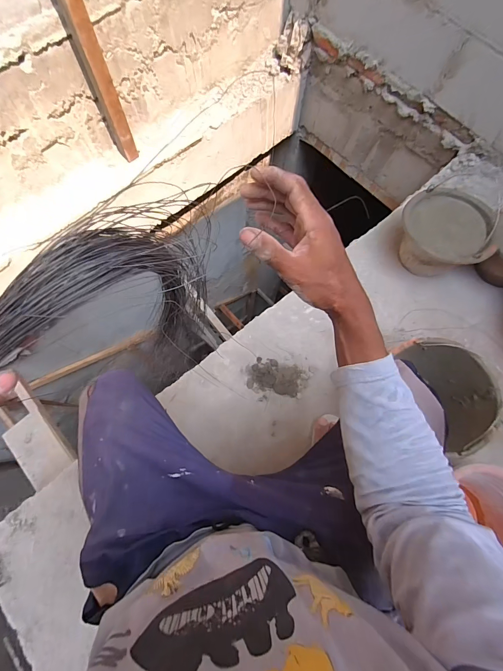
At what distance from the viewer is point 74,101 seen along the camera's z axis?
1028 mm

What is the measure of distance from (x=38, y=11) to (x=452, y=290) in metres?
1.41

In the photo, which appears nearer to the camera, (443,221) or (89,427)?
(89,427)

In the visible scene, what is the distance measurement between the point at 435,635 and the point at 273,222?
14.96 inches

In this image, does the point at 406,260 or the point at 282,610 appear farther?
the point at 406,260

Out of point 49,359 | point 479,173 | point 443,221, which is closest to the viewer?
point 443,221

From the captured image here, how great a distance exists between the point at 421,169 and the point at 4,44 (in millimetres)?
1513

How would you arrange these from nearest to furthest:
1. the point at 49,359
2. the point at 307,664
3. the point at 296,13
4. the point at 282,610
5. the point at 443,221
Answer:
the point at 307,664 < the point at 282,610 < the point at 443,221 < the point at 296,13 < the point at 49,359

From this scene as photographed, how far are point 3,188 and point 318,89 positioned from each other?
1.41 m

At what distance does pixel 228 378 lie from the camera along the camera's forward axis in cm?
87.3

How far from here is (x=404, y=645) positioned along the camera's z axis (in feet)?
0.71

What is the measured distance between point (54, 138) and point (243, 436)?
1186mm

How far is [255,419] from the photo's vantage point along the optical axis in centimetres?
83.2

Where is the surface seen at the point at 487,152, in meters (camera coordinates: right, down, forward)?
(0.835, -0.651, 1.124)

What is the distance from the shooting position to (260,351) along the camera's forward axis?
35.51 inches

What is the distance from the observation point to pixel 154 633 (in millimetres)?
278

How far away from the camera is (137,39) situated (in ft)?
3.37

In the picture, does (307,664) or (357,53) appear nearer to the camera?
(307,664)

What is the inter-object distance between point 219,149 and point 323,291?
4.494 ft

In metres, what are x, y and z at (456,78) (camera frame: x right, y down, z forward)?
(0.690, -0.868, 1.064)

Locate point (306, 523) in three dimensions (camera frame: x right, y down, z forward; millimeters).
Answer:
(77, 265, 442)

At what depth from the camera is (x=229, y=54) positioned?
129.3 centimetres

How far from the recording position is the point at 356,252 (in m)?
1.06
